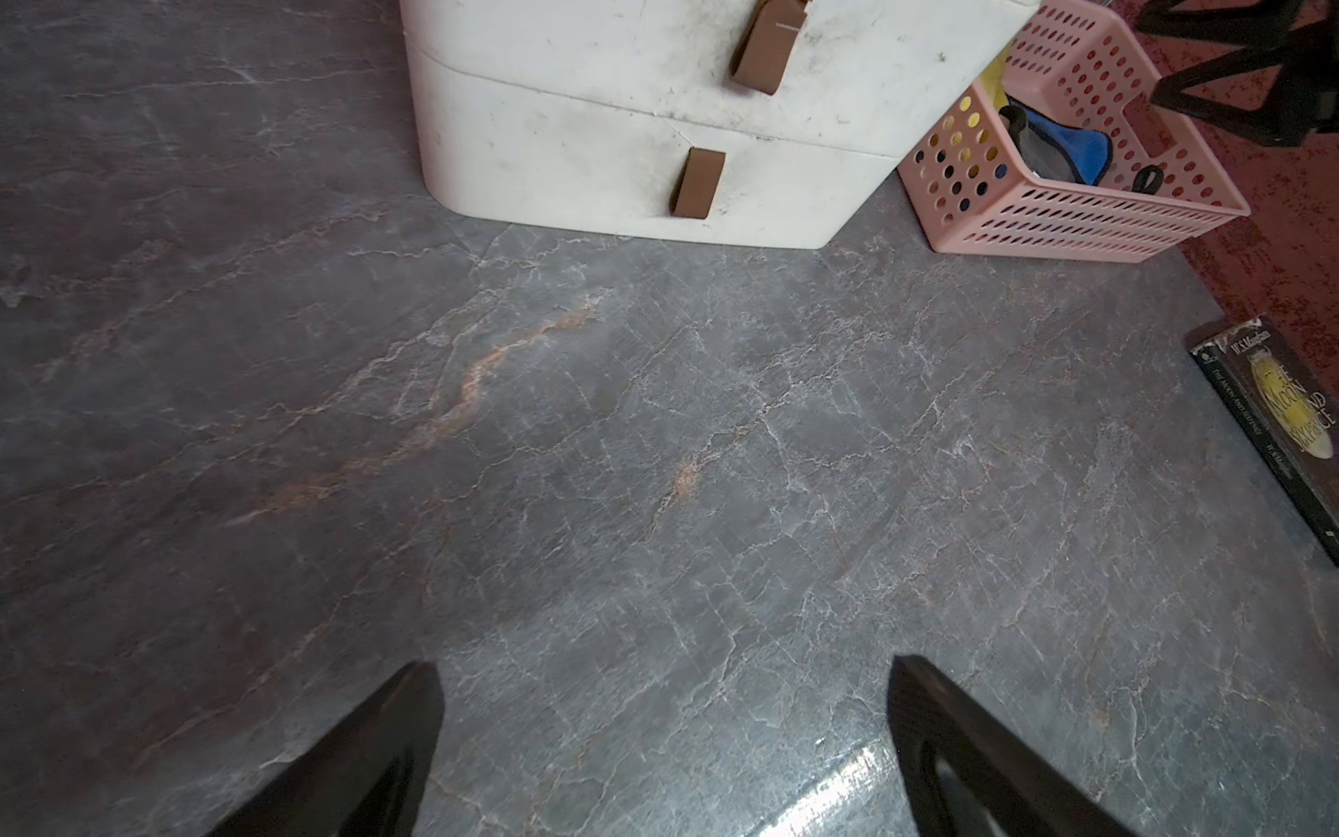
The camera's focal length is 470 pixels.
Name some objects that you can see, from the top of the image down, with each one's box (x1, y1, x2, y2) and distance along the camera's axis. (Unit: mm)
pink plastic basket: [898, 0, 1250, 262], 346 mm
white storage box: [402, 0, 1036, 248], 209 mm
blue and black object: [1000, 97, 1114, 186], 454 mm

